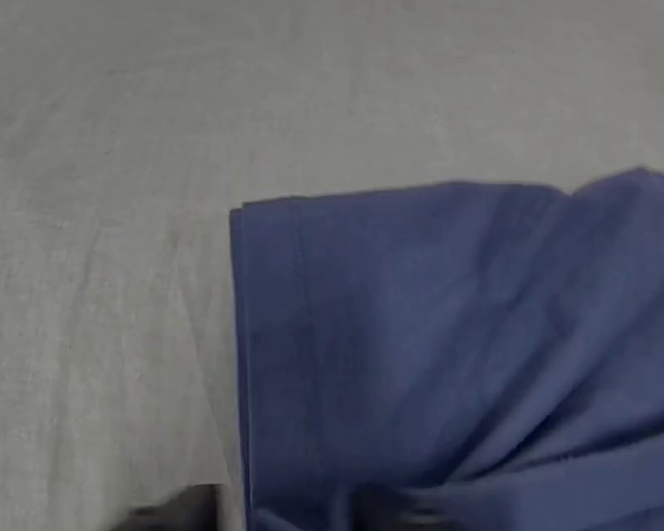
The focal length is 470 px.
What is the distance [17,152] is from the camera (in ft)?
0.72

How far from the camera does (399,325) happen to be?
0.17m

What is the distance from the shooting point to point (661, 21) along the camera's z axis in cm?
38.0

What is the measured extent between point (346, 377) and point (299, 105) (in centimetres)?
14.9

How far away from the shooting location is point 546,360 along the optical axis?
16.7cm

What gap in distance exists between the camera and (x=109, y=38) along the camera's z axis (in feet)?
0.99

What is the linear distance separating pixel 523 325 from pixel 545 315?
12 millimetres

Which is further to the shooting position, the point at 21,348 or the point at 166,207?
the point at 166,207

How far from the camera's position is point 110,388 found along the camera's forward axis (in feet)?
0.47

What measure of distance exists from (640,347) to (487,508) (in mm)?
99

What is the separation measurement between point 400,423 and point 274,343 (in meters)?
0.05

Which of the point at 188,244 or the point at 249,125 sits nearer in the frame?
the point at 188,244

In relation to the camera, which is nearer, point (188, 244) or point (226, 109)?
point (188, 244)

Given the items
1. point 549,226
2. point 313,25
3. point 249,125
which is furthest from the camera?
point 313,25

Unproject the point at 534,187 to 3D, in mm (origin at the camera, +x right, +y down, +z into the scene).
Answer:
(94, -36, 204)

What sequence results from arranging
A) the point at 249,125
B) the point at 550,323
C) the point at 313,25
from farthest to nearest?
1. the point at 313,25
2. the point at 249,125
3. the point at 550,323

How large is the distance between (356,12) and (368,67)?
0.08 meters

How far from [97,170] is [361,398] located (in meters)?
0.17

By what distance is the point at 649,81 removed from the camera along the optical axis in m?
0.29

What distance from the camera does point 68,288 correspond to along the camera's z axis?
0.548ft

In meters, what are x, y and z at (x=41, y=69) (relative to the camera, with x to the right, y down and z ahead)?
(-0.207, -0.146, 0.279)

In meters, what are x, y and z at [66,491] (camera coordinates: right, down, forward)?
(-0.083, 0.072, 0.121)

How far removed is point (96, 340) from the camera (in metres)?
0.15
